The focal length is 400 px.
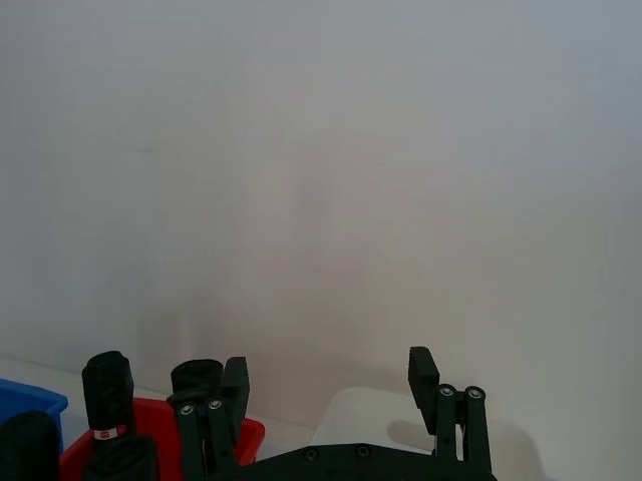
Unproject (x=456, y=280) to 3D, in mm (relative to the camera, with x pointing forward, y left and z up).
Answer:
(432, -151, -43)

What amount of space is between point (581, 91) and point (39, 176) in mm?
655

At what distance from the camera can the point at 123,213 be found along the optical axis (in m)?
0.523

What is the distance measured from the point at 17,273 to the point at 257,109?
18.06 inches

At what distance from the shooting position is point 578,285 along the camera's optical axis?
40.1 centimetres

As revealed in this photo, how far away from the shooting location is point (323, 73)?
0.416m

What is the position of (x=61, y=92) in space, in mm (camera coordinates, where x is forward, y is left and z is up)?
(502, 330, 191)

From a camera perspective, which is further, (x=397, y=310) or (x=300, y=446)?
(x=300, y=446)

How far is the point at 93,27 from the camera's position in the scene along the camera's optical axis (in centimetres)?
47.0

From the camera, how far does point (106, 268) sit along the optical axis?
55.2cm

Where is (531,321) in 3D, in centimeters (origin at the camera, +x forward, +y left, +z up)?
(42.2, -22.8, -8.6)

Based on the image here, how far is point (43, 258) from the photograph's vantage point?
1.885 feet

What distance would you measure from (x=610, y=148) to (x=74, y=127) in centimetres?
61.1

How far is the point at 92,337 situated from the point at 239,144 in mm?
381

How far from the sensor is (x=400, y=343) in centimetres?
46.8

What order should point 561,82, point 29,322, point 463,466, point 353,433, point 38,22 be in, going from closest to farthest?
point 463,466 → point 561,82 → point 353,433 → point 38,22 → point 29,322

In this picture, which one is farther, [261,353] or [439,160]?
[261,353]

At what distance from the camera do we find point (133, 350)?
0.577m

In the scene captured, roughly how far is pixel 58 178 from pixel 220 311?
0.941ft

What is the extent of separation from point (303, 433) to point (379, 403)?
155mm

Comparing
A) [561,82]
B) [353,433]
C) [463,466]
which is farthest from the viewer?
[353,433]

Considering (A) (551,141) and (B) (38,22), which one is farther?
(B) (38,22)

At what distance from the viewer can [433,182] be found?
16.29 inches
